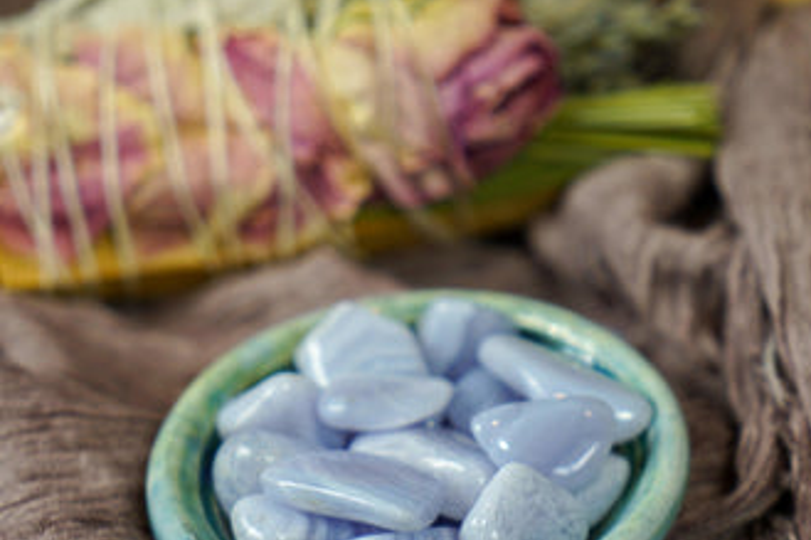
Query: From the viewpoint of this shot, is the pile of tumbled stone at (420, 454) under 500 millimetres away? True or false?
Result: true
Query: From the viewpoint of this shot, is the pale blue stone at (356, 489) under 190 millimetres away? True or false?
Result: false
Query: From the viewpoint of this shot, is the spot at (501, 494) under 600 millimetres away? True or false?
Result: true
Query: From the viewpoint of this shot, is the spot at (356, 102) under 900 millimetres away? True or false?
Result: true
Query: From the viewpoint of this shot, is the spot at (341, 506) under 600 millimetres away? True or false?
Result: true
